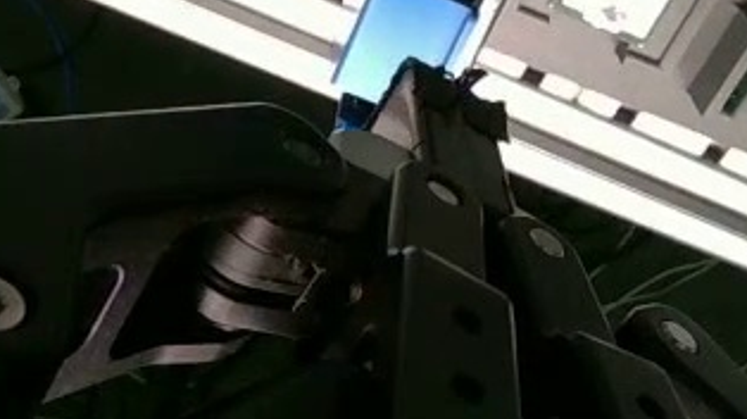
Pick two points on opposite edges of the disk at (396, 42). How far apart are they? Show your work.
Physical span ≈ 1.9 cm
Endpoints: (356, 25), (445, 64)
Span in the image = √((445 − 356)² + (64 − 25)²) = 97 px
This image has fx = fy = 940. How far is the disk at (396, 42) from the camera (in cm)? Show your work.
Depth = focal length × physical span ÷ span in the image = 940 × 1.9 ÷ 97 = 18.4 cm
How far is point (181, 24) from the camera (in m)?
0.35
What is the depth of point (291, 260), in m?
0.12
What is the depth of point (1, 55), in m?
1.23
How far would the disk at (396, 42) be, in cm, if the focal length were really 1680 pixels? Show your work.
Depth = focal length × physical span ÷ span in the image = 1680 × 1.9 ÷ 97 = 32.9 cm
